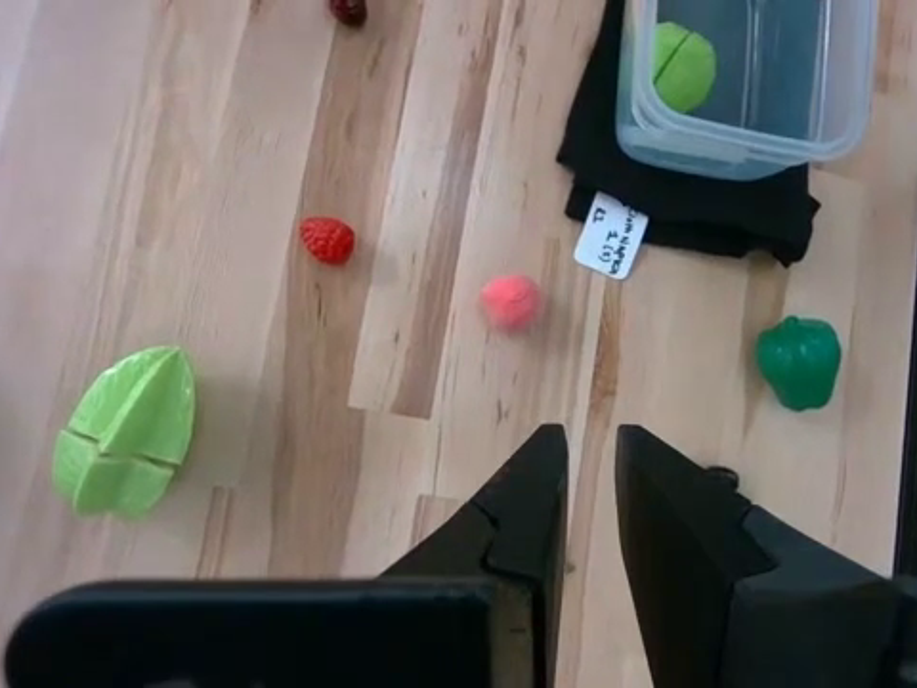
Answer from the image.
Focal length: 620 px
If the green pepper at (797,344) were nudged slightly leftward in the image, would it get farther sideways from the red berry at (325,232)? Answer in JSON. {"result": "no"}
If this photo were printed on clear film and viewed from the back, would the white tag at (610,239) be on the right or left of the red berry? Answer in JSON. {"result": "left"}
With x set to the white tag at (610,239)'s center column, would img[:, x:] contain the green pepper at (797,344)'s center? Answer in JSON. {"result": "yes"}
